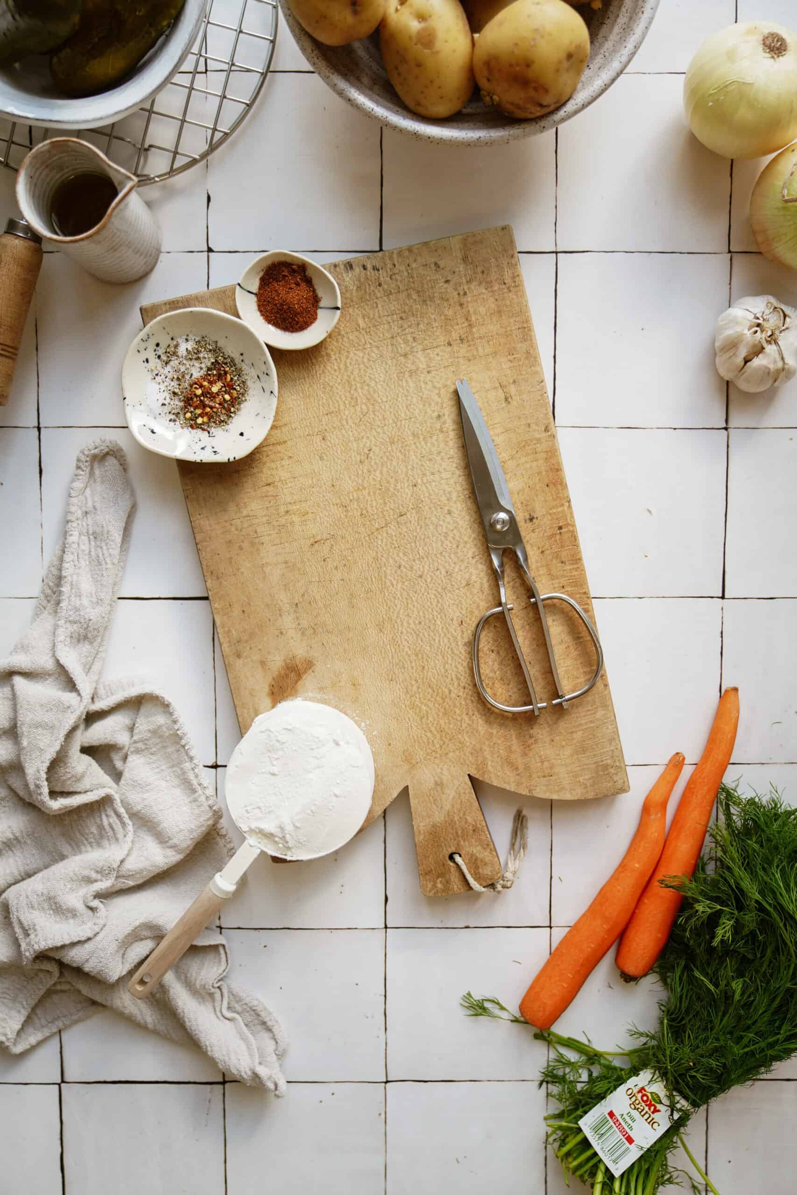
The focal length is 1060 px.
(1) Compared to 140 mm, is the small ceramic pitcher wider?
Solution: no
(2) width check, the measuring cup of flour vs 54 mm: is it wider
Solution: yes
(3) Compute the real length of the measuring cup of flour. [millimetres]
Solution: around 214 mm
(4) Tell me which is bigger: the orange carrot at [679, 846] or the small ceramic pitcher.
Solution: the orange carrot
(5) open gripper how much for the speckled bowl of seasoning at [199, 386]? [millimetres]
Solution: around 99 mm
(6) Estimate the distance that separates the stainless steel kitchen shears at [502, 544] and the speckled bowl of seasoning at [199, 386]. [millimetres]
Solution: around 213 mm
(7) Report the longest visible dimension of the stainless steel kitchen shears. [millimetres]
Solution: around 211 mm
